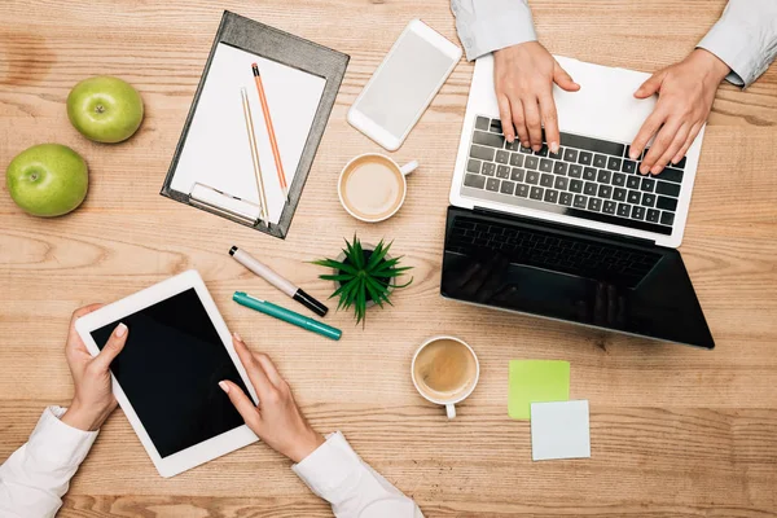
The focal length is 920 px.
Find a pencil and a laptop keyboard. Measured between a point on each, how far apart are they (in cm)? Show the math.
Pencil: pixel (271, 131), depth ≈ 122.0 cm
Laptop keyboard: pixel (573, 180), depth ≈ 119.7 cm
Gap in the image plane ≈ 40.2 cm
Depth gap = 122.0 − 119.7 = 2.3 cm
Distance = √(gap in the image plane² + depth gap²) = √(40.2² + 2.3²) = 40.3 cm
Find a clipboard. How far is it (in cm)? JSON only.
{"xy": [227, 135], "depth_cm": 122.4}
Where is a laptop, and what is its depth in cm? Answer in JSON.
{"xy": [573, 216], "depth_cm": 119.5}
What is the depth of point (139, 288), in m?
1.22
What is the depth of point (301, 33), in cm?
123.0
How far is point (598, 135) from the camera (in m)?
1.20
